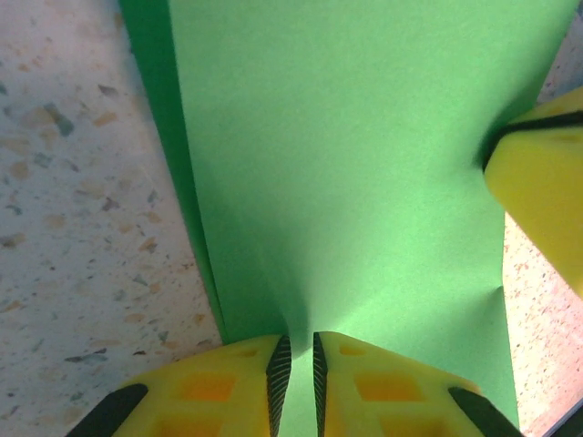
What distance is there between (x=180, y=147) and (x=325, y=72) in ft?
0.101

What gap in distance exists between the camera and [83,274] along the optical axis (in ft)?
0.199

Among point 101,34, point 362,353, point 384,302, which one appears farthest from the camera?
point 384,302

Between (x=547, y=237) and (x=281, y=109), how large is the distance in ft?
0.226

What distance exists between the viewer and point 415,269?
104 mm

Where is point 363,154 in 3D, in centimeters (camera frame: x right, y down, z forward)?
(1.6, -1.4, 7.9)

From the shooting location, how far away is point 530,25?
0.090 metres

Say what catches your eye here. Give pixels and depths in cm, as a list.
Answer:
- green paper (364, 164): 8.0 cm

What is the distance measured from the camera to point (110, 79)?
0.172ft

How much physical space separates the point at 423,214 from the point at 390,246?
1.3cm

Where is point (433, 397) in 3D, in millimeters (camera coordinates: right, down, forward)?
(24, 31, 60)

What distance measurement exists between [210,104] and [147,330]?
0.151ft

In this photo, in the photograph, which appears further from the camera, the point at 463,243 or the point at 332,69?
the point at 463,243

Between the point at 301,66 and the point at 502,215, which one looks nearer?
the point at 301,66

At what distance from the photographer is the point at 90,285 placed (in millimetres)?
62

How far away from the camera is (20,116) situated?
1.92 inches

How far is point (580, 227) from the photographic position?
0.075 meters

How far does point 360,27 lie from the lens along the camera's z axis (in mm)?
67
